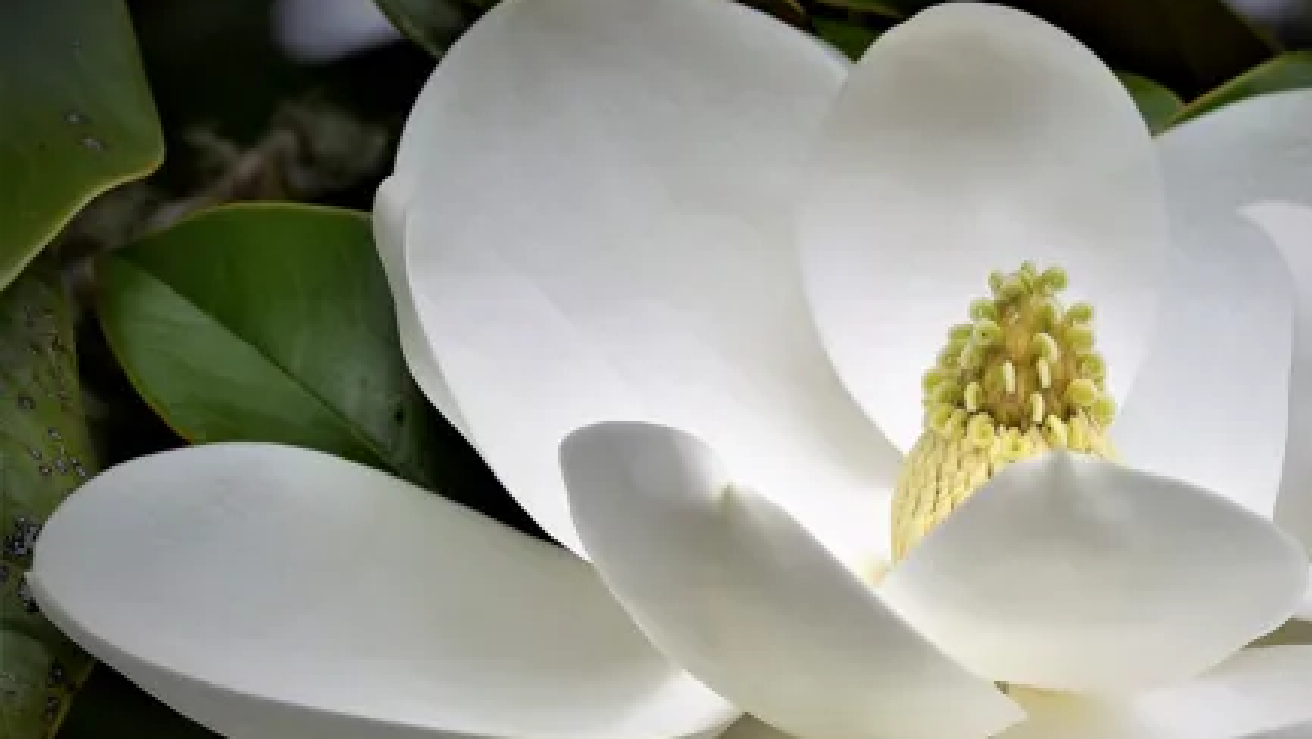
(1) How about the pale green pistil cone at x=1001, y=398, does it exceed 1.8 inches across? Answer yes or no.
Solution: No
(2) Could you estimate how far the curved petal at x=356, y=622 is from the camera (inches)?
Solution: 16.4
(3) depth from camera for the pale green pistil cone at x=1001, y=398
Answer in inches.
Solution: 17.4
